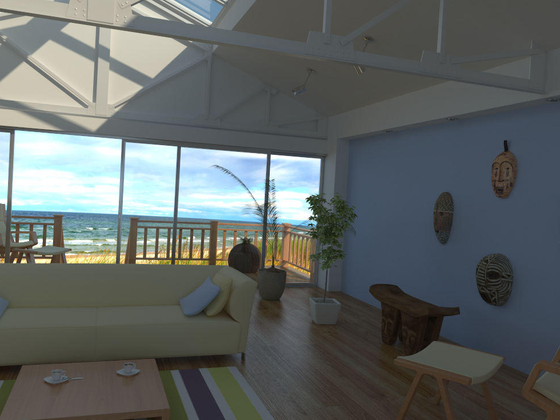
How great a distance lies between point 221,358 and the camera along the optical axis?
4.11m

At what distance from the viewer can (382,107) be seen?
6.11m

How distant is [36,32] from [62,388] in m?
5.05

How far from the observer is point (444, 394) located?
9.16ft

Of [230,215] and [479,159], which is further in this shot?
[230,215]

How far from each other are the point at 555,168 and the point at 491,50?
1.08 m

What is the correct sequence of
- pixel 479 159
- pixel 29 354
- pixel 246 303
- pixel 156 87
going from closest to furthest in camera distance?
pixel 29 354 < pixel 246 303 < pixel 479 159 < pixel 156 87

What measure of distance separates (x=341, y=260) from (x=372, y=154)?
1651mm

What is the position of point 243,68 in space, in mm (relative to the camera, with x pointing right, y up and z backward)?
(-515, 1972, -7064)

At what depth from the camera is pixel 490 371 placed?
9.71ft

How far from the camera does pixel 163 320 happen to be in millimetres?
3854

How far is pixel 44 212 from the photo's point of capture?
40.4 feet

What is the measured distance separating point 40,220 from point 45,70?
6.97 meters

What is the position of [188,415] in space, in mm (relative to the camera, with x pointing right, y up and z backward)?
(-541, -1217, -3010)

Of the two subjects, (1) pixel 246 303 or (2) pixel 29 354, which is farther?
(1) pixel 246 303

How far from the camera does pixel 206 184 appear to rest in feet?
23.1

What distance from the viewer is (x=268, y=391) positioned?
3.48 metres

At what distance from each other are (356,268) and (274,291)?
4.16ft

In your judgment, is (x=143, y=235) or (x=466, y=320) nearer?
(x=466, y=320)

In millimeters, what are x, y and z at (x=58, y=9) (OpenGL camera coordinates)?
(-1197, 1084, -2723)

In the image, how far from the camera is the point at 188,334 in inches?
152

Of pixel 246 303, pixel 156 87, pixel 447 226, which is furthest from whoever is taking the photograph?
pixel 156 87

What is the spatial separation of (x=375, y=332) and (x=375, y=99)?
2.78 m
